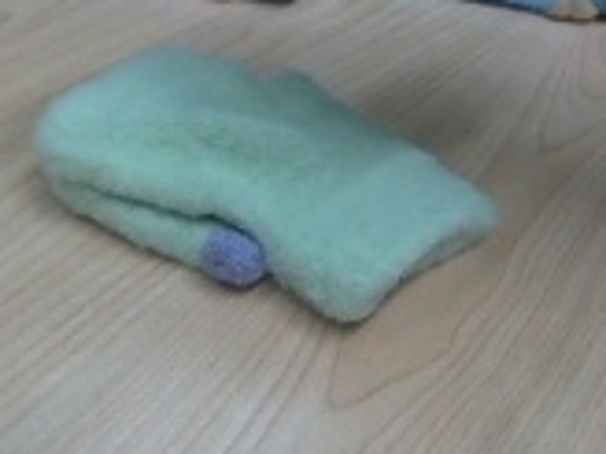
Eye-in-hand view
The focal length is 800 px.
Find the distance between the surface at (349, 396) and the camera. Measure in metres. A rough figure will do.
Around 0.17 metres.
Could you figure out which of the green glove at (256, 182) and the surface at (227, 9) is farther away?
the surface at (227, 9)
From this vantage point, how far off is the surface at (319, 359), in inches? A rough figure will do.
7 inches or so.
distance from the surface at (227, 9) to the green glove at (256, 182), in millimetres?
Straight line: 164 millimetres.
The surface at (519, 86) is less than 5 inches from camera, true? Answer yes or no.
no
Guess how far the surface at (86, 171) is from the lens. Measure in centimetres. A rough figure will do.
About 21 centimetres.
